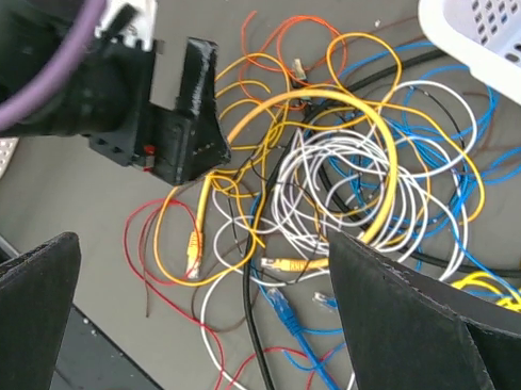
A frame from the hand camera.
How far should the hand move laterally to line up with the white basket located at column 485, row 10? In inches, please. right 8.2 in
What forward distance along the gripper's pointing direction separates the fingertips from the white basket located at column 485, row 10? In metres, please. about 0.217 m
